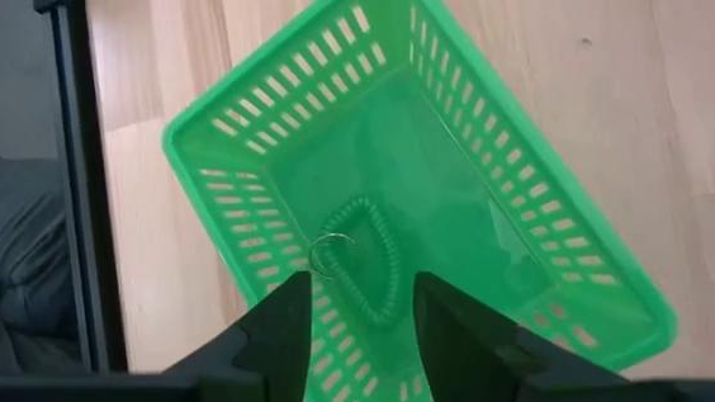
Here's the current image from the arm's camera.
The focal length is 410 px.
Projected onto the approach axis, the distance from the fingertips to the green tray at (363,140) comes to 9.2cm.
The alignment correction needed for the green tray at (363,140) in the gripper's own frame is 0.6cm to the right and 2.7cm up.
